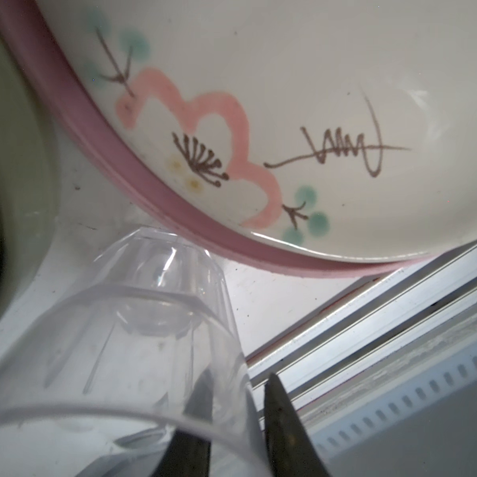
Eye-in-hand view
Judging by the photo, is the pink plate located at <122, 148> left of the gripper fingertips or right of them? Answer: left
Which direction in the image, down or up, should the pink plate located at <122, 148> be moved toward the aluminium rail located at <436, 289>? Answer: down
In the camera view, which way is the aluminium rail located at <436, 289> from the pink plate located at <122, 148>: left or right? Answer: right
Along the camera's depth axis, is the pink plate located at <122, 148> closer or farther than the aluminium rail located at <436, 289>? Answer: closer
